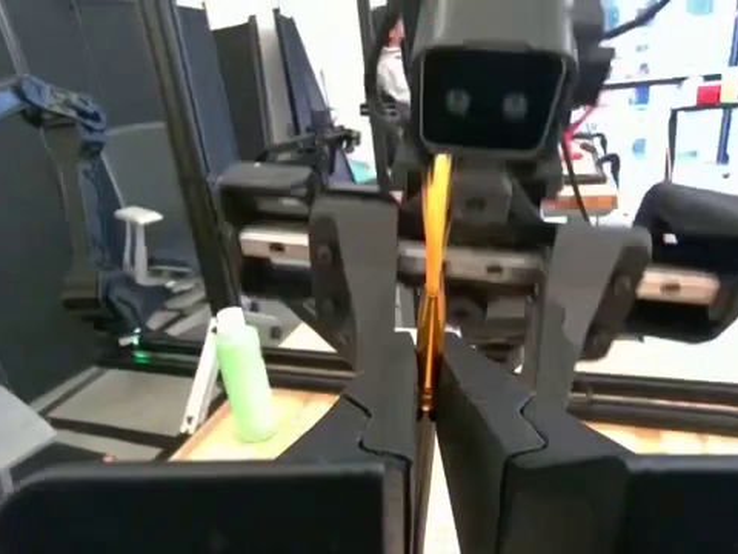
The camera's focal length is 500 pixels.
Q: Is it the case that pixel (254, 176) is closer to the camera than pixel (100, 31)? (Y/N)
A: Y.
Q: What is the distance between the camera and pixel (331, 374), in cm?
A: 70.3 cm.
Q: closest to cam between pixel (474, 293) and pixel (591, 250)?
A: Pixel (591, 250).
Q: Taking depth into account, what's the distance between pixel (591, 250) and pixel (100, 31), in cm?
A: 326.2 cm.
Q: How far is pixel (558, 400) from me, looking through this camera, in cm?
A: 13.0 cm.
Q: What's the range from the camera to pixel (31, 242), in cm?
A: 238.8 cm.
